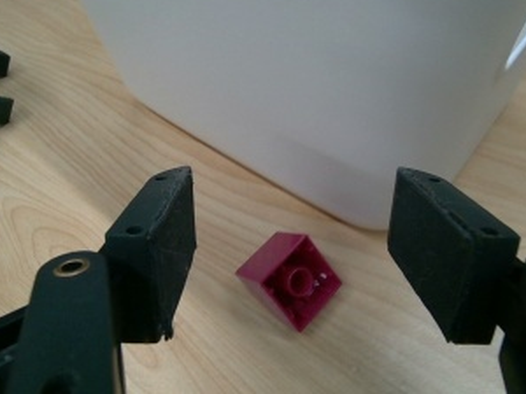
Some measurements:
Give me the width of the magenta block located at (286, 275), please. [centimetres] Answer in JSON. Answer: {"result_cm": 4.0}
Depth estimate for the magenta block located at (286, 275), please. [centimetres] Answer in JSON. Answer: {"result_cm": 17.1}
